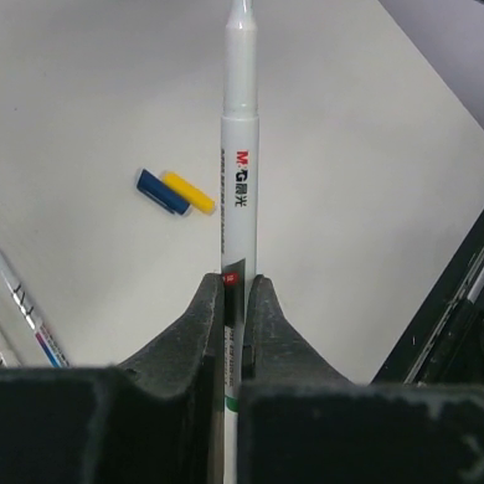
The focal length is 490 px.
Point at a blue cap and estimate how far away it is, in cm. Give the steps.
Pixel: (149, 185)
Edges: (139, 177), (184, 211)
Size in the image = sqrt((184 - 139)^2 + (211 - 177)^2) = 56 px
True size: about 3.9 cm
Distance = focal length * true size / size in the image = 490 * 3.9 / 56 = 34.1 cm
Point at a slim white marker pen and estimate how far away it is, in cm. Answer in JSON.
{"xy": [241, 101], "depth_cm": 12.0}
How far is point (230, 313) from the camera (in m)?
0.137
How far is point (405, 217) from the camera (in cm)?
47.6
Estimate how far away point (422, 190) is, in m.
0.506
